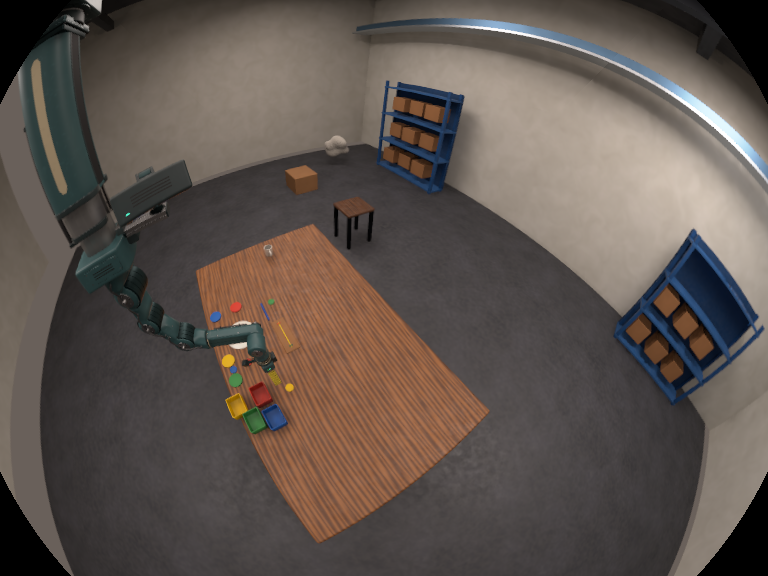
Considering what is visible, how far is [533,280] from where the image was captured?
3.046 metres

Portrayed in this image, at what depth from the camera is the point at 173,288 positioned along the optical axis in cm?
229.7

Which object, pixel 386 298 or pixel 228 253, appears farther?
pixel 228 253

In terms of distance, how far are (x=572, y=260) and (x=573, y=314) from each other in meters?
1.111

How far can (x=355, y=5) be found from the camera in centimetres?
322.1

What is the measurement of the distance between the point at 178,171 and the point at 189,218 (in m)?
3.960

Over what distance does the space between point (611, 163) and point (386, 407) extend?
3.919 metres

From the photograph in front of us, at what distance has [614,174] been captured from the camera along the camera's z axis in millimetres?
2213

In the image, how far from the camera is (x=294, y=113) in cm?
464.2

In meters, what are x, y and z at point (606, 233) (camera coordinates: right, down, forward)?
(3.207, -0.786, 2.657)

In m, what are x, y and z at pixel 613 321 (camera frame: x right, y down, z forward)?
(3.398, 0.496, 2.701)

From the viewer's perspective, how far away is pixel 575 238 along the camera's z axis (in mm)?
3123

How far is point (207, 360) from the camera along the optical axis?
184.2 cm

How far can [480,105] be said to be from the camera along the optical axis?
3.355 meters

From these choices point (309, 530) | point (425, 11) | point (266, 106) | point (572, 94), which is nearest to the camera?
point (309, 530)

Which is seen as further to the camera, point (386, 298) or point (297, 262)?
point (386, 298)

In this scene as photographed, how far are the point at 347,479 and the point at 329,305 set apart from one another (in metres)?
0.920

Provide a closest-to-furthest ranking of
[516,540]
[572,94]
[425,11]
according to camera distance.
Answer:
[516,540]
[572,94]
[425,11]

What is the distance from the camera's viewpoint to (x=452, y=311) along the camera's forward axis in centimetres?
254.3

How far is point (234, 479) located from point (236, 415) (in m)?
0.938

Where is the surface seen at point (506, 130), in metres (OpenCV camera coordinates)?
(1.969, -2.531, 3.255)

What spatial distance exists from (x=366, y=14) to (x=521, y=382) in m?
7.622

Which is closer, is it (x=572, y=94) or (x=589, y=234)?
(x=572, y=94)
